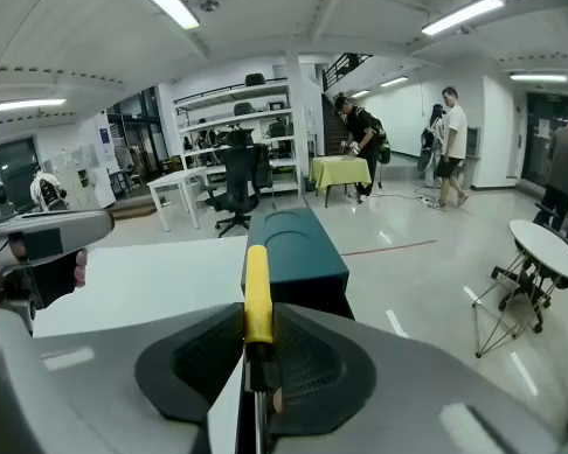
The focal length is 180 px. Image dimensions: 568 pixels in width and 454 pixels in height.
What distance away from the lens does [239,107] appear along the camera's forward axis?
244.3 centimetres

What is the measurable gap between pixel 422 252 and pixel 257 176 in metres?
1.978

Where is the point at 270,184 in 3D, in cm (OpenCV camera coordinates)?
(-18.0, -58.0, 237.3)

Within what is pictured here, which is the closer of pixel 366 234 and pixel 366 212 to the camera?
pixel 366 234

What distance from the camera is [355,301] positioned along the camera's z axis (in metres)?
1.165

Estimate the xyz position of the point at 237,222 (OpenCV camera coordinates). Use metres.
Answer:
(-0.549, -0.055, 2.046)

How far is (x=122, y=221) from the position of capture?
2.830 m

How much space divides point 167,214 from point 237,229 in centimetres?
181.0

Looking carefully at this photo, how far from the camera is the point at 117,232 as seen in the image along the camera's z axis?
7.874ft

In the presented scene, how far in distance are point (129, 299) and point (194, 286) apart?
0.163 m

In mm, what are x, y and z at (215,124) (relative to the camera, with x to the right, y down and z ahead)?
(-1101, -1707, 2504)

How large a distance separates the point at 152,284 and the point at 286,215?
1.188ft

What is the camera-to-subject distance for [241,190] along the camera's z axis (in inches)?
68.03

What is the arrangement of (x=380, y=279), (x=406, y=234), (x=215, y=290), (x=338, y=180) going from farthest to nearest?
(x=338, y=180) > (x=406, y=234) > (x=380, y=279) > (x=215, y=290)

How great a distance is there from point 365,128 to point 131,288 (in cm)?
288.4

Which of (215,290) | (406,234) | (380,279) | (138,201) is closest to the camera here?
(215,290)

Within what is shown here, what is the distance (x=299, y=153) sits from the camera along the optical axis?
303.2 cm

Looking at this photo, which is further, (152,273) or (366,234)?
(366,234)

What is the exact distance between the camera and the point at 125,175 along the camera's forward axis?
3.974 meters

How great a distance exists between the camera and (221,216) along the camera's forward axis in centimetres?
257.7

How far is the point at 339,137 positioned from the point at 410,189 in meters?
3.263

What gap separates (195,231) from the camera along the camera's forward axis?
2.227 m
